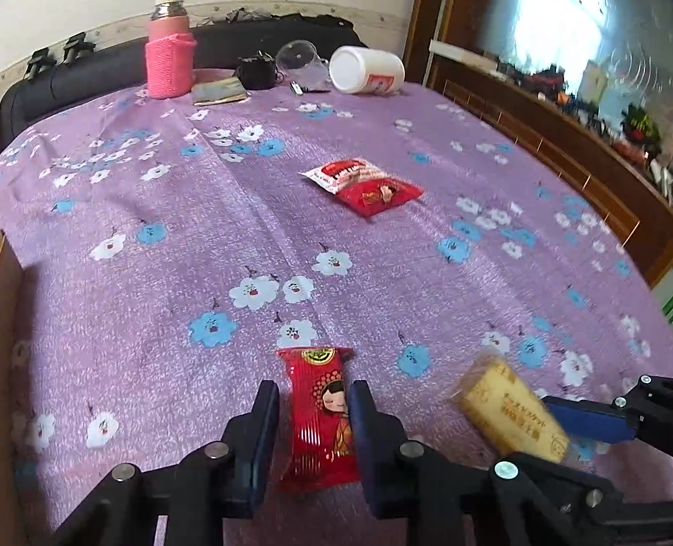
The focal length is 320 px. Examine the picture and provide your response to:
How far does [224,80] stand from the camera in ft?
1.438

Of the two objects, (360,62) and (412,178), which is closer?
(412,178)

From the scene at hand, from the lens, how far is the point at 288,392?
5.08 inches

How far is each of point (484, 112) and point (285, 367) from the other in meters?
1.255

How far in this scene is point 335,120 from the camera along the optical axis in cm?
36.2

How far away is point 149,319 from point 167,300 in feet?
0.050

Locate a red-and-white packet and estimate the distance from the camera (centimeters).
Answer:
(362, 185), 22.9 centimeters

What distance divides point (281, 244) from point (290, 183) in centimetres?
7.2

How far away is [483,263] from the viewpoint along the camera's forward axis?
0.215m

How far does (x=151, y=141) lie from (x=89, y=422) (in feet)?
0.977

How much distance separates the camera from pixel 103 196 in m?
0.205

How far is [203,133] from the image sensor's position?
29.0 cm

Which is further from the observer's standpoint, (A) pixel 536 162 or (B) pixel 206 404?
(A) pixel 536 162

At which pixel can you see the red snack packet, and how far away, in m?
(319, 418), 0.111 m

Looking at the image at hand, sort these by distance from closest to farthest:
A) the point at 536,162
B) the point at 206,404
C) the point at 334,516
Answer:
the point at 334,516 → the point at 206,404 → the point at 536,162

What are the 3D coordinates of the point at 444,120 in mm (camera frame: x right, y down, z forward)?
(177, -252, 449)

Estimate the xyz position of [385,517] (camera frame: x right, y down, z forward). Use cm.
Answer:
(1.3, 5.9, 5.9)

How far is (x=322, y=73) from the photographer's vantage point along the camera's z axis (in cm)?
47.0

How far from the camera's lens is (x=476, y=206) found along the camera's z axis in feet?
0.898
